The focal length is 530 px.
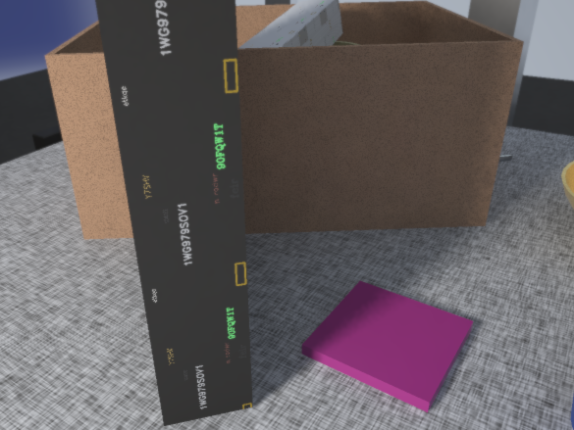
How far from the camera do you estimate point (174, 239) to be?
9.88 inches

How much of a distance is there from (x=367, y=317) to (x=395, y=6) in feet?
1.422

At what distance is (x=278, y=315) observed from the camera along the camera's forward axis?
396mm

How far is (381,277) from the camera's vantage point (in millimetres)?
440

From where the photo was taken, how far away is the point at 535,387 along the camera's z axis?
1.111 ft

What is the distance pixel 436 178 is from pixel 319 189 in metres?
0.106

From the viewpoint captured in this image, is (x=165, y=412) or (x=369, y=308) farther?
(x=369, y=308)

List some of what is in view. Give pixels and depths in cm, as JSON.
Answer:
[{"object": "tile", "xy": [390, 343], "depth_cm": 35.9}]

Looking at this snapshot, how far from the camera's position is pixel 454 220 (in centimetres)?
50.9

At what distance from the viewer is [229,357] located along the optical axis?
296mm

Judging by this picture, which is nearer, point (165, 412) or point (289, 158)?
point (165, 412)

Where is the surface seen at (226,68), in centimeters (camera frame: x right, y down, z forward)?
(-2.6, -6.1, 22.0)

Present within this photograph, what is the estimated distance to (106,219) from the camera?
1.581ft

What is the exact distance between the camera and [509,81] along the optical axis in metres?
0.447

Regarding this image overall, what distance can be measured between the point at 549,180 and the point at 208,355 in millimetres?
471

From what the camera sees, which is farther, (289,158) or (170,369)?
(289,158)

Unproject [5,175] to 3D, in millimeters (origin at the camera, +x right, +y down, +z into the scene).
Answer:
(-336, -47, 616)

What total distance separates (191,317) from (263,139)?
218mm
